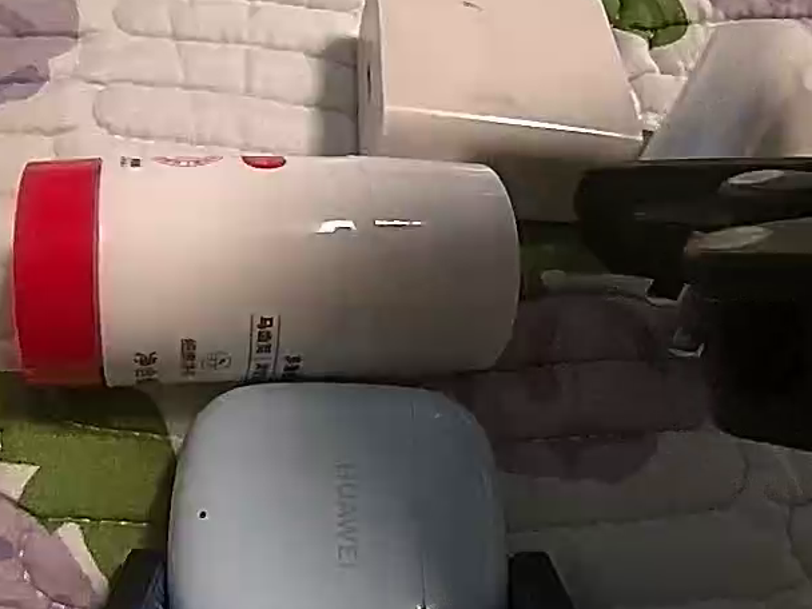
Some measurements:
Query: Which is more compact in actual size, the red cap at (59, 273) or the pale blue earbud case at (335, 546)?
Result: red cap
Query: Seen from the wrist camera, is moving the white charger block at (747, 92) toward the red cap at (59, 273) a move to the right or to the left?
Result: left
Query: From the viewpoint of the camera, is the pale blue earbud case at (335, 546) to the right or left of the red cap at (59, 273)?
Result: right
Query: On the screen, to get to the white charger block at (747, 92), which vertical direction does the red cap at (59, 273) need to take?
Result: up
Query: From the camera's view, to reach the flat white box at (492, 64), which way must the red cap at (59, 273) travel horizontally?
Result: right
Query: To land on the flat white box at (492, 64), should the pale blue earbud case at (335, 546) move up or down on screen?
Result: up
